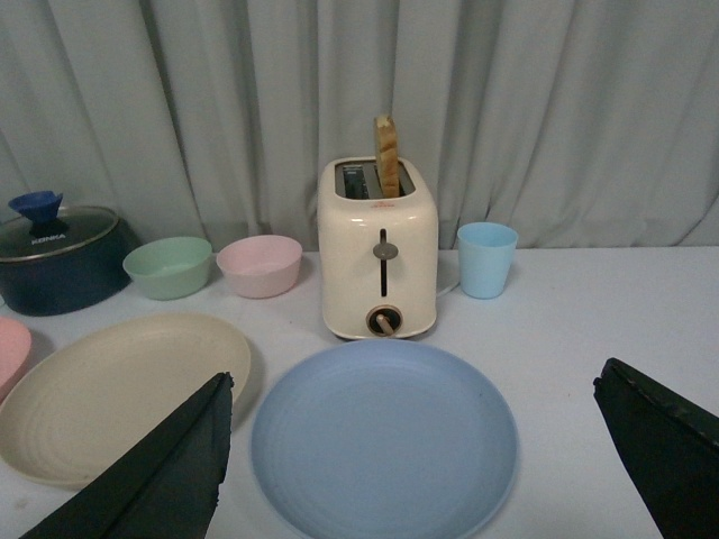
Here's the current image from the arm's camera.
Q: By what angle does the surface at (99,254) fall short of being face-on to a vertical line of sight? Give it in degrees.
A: about 88°
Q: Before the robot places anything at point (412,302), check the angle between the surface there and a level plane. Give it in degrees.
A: about 88°
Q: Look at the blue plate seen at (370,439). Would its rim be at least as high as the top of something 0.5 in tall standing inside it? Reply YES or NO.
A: YES
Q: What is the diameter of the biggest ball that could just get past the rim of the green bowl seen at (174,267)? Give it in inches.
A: about 4.3 in
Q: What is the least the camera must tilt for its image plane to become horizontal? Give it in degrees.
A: about 60°
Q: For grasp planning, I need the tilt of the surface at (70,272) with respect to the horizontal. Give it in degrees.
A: about 86°
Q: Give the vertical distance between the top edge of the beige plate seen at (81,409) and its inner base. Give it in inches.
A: about 0.9 in
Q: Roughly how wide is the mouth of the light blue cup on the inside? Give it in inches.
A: about 2.9 in
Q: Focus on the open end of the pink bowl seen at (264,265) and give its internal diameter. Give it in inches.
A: about 4.3 in
